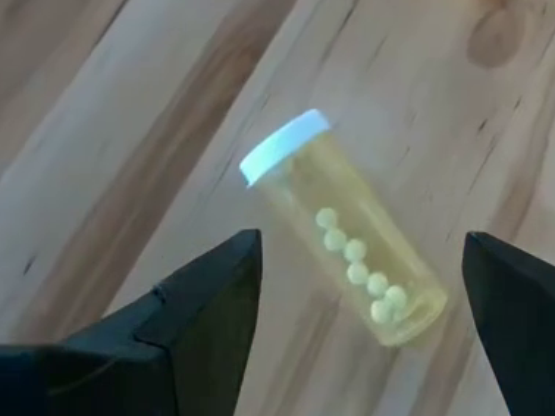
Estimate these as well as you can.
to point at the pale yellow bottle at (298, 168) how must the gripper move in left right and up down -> 0.019 metres to the left and 0.011 metres up
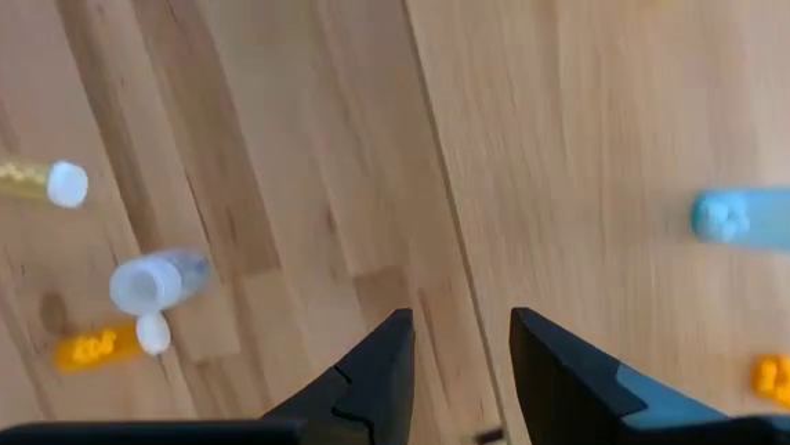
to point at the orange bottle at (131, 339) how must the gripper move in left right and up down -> 0.214 metres to the left and 0.109 metres down
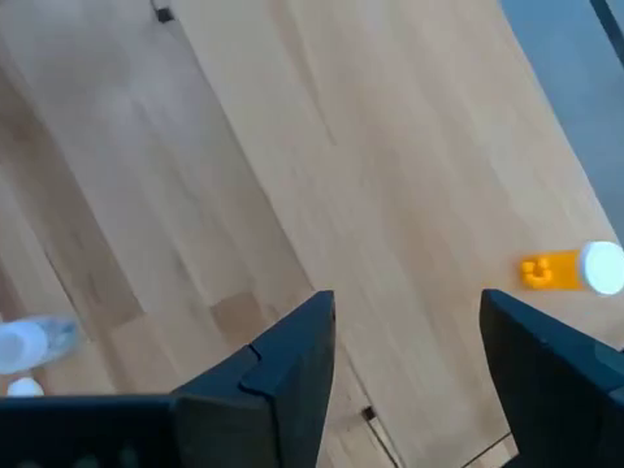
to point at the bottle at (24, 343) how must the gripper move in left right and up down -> 0.236 metres to the left and 0.104 metres down
